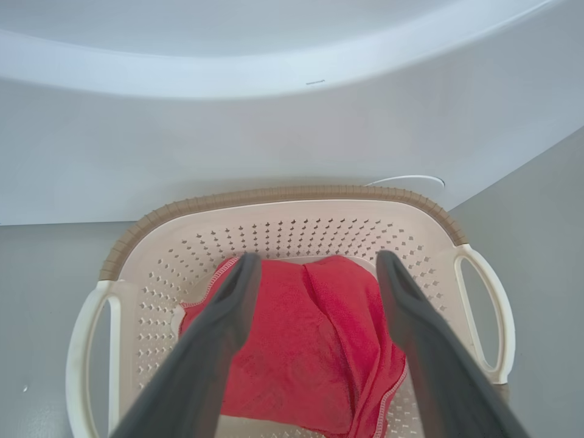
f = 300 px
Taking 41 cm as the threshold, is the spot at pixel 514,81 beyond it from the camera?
Nope
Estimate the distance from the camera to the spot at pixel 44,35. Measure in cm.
15.7
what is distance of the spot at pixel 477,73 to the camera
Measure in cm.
18.3
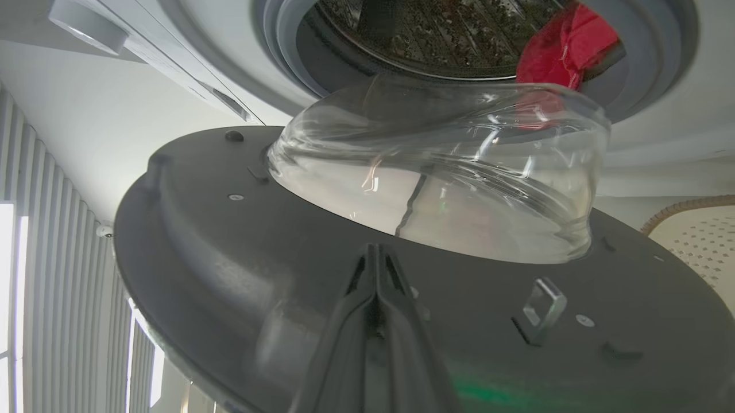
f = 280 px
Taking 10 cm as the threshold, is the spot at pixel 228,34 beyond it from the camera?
Yep
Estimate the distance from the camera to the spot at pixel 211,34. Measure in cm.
23.0
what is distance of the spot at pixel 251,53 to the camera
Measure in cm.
25.0
